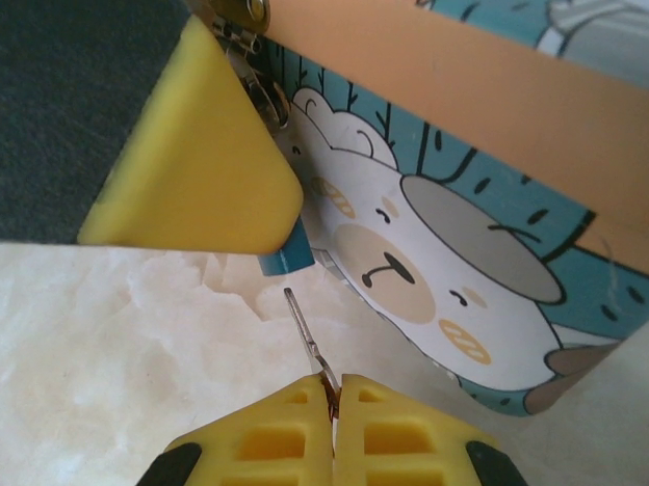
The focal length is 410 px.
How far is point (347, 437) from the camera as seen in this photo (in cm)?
6.5

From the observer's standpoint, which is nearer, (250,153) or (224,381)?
(250,153)

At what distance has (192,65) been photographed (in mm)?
57

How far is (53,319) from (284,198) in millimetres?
159

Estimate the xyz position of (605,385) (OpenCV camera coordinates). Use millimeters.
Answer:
(84, 43, 120)

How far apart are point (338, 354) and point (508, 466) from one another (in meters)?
0.089

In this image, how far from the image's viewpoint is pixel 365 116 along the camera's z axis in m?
0.066

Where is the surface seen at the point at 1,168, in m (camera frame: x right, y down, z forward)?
(-0.039, -0.009, 0.049)

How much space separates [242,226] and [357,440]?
0.134 feet

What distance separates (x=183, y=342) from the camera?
0.528ft

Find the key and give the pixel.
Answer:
(305, 329)

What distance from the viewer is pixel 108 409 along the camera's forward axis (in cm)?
15.5

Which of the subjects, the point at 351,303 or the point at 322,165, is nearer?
the point at 322,165

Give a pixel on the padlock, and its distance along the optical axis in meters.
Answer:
(285,259), 0.088 meters

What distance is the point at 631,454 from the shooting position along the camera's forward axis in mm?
111

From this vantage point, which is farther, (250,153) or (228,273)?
(228,273)

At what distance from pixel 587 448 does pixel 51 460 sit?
18.2 centimetres

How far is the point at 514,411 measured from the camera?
0.244 feet

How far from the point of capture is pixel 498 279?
59mm
